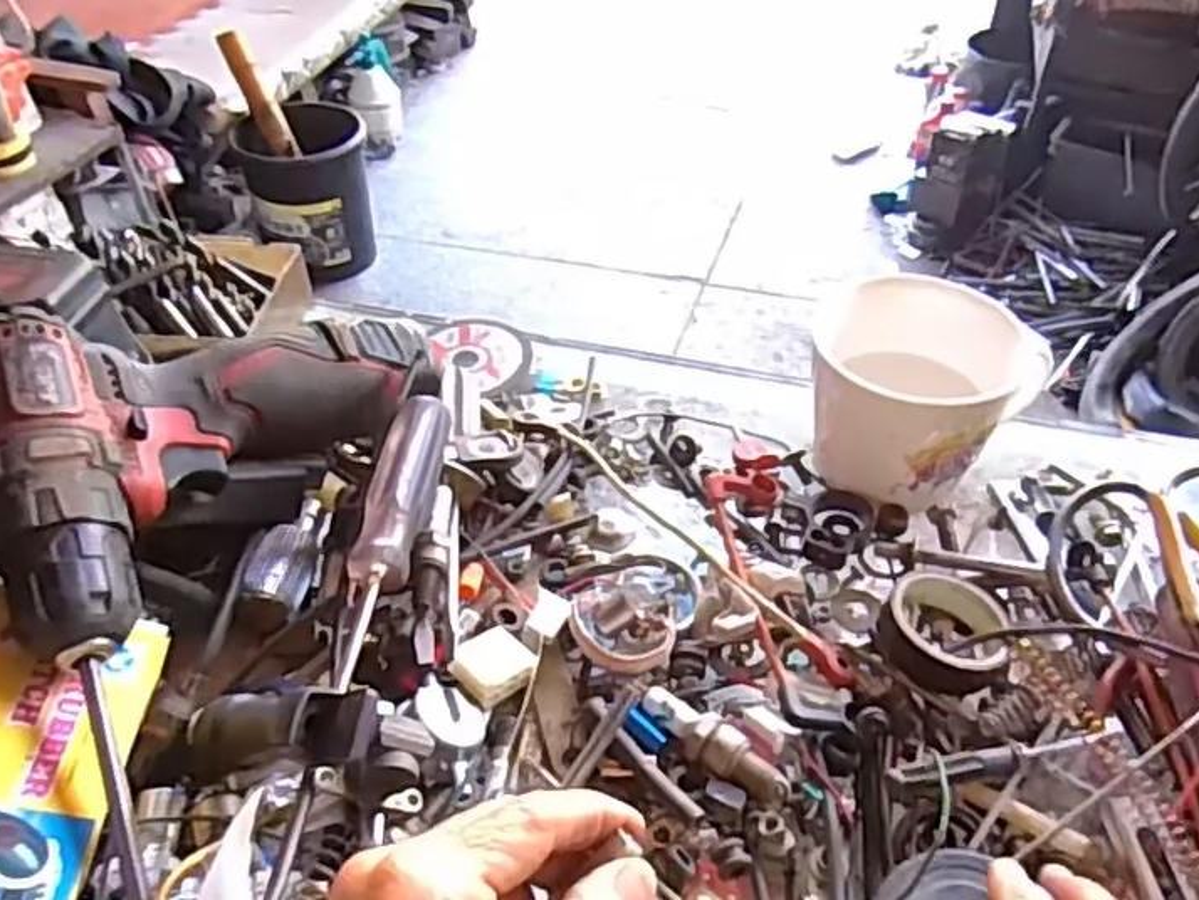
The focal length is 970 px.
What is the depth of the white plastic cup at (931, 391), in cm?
47.4
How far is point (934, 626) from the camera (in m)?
0.395
